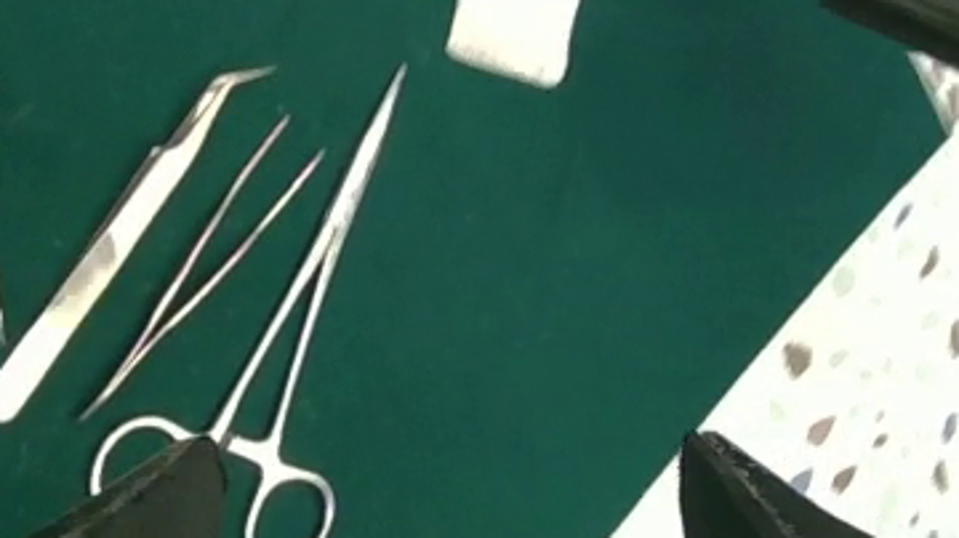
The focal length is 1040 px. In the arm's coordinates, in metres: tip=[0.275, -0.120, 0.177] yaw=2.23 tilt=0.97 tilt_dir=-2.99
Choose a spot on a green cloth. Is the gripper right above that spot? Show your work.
Green cloth: pixel (574, 257)
Going straight down, the gripper lands at: (124, 342)
Gap right in the image: about 0.159 m
Gap up in the image: about 0.021 m
Image right, in the arm's axes = (cos(yaw), sin(yaw)) = (cos(2.23), sin(2.23)) = (-0.612, 0.790)
Image up, in the arm's axes = (-sin(yaw), cos(yaw)) = (-0.790, -0.612)
Move = gap right * image right + gap up * image up = 0.159 * (-0.612, 0.790) + 0.021 * (-0.790, -0.612) = (-0.114, 0.113) m
New position = tip + move = (0.275, -0.120) + (-0.114, 0.113) = (0.161, -0.007) m
Distance to move = sqrt((-0.114)^2 + 0.113^2) = 0.161 m
Lined up (within 0.02 m)? 0.161 >= 0.02, so no
